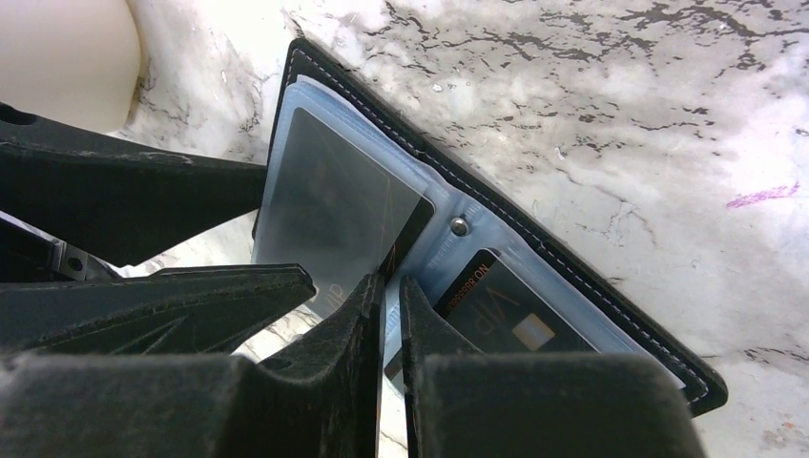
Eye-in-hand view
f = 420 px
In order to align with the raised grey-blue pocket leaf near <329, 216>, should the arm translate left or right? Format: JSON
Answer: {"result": "left"}
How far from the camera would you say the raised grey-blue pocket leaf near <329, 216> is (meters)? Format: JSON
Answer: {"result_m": 0.146}
